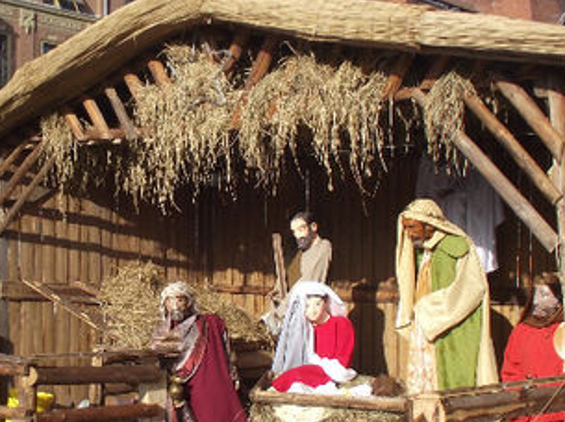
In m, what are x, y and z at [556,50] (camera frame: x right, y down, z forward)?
(1.46, -0.85, 5.65)

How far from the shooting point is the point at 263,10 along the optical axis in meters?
7.03

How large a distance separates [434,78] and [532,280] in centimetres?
295

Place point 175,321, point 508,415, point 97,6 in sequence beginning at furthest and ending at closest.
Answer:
point 97,6 > point 175,321 > point 508,415

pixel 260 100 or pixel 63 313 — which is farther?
pixel 63 313

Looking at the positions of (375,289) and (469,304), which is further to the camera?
(375,289)

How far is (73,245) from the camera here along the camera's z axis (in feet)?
34.4

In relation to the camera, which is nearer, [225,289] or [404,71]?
[404,71]

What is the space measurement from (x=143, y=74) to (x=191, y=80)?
1.10 metres

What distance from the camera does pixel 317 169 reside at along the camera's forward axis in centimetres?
1056

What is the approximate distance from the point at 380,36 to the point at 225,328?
3.21 m

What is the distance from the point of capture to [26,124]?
31.5 feet

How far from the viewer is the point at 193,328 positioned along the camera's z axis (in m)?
8.28

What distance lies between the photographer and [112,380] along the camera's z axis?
7508 millimetres

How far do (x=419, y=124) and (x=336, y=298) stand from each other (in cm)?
164

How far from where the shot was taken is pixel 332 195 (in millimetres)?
10561

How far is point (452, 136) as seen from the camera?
6.36 m

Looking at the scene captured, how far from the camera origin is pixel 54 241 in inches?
406

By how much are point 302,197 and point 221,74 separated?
3.21 m

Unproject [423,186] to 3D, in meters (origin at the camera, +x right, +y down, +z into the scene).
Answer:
(1.23, -0.21, 9.11)

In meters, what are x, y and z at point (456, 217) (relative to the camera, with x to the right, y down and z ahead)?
(1.46, 0.06, 8.79)

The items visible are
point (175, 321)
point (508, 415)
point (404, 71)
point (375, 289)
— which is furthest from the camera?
point (375, 289)

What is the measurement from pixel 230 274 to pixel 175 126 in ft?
12.5
